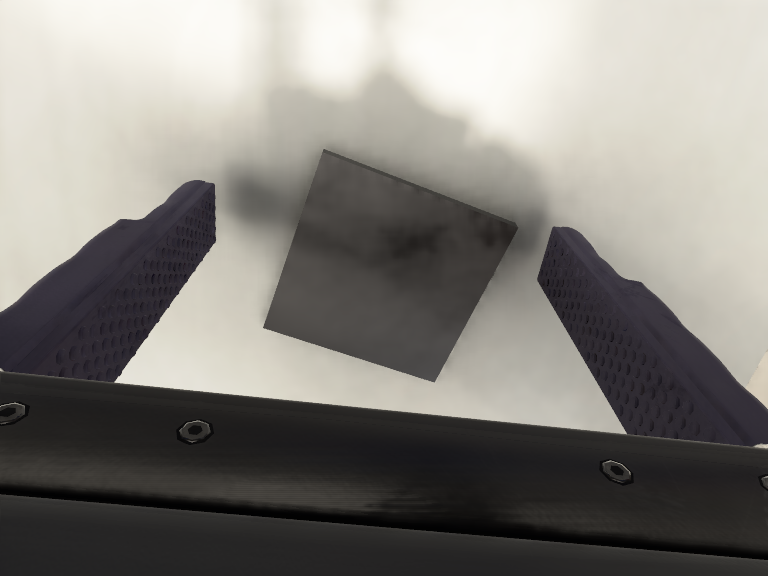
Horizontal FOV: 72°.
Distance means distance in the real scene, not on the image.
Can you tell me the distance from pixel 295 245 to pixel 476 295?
0.276 feet

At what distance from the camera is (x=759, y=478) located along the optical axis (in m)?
0.08

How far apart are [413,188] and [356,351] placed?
0.08 meters

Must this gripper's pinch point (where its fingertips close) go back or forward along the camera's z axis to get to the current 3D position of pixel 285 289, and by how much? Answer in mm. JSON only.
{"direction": "forward", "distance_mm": 32}

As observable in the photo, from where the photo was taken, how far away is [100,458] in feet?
0.21

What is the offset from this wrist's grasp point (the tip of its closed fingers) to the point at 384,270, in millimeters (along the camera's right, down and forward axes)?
(0, 14, 28)

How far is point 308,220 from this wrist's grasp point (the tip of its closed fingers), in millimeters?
37

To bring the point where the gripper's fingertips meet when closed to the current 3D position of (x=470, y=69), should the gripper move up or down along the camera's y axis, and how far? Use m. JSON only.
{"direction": "up", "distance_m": 0.062}

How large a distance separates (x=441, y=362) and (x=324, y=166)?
0.11 metres

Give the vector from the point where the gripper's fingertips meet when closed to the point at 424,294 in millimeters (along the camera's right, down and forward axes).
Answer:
(19, 24, 34)

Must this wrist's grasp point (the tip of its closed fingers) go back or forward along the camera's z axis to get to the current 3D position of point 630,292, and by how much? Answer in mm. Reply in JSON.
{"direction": "back", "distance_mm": 51}

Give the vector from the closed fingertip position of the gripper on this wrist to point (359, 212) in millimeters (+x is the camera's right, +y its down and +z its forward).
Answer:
(-10, -10, 15)

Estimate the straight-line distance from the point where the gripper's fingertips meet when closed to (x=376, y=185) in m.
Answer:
0.02

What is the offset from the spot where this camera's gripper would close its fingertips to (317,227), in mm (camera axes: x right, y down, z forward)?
(-28, -4, 18)

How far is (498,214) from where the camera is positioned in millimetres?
230

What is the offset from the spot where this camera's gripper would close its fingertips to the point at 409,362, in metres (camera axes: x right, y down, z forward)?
(0.013, 0.058, 0.051)

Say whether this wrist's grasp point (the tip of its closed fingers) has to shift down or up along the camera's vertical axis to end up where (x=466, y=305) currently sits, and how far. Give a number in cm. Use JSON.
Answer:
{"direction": "down", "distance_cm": 2.9}

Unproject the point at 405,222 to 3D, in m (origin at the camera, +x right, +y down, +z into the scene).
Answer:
(0.009, -0.028, 0.225)

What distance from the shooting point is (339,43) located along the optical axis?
198mm

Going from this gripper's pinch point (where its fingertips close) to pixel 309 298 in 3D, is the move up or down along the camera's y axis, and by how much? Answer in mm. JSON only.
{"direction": "down", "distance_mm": 26}
